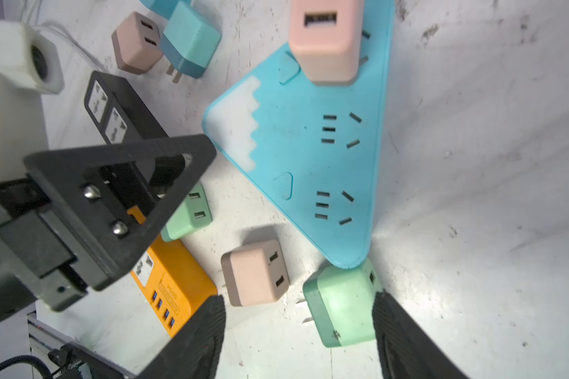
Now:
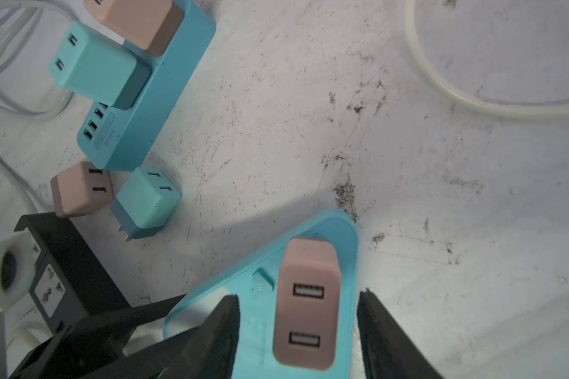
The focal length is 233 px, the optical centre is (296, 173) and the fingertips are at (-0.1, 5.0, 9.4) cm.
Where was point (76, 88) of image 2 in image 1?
out of view
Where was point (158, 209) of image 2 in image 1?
[200, 38]
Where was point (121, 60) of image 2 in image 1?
out of view
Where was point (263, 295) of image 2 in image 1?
[289, 73]
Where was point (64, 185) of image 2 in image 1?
[122, 36]
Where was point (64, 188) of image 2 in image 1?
[122, 39]
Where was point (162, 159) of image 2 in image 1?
[204, 4]
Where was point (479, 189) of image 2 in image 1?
out of view
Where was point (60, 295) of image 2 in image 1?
[124, 131]
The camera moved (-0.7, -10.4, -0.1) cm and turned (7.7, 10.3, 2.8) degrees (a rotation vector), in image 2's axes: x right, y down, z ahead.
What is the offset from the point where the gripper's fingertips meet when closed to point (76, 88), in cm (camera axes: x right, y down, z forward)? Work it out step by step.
Same point in image 1: out of view, so can't triangulate
Depth by eye: about 15.9 cm
Right of the camera: about -15.1 cm
Down from the camera: about -5.4 cm
Offset = (right, down, depth) - fingertips = (-15.1, -5.4, 15.9) - (-0.1, 5.0, 9.4) = (-15.0, -10.4, 6.5) cm
Between the fingers? no
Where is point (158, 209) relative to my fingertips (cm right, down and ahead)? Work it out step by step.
Same point in image 1: (200, 38)
Lens distortion: small, but non-square pixels can throw off triangulation
Depth by eye: about 19.6 cm
Right of the camera: about -11.5 cm
Down from the camera: about 2.9 cm
Offset = (right, down, depth) - fingertips = (-11.5, 2.9, 19.6) - (-0.1, 5.0, 9.4) = (-11.4, -2.1, 10.2) cm
Between the fingers? no
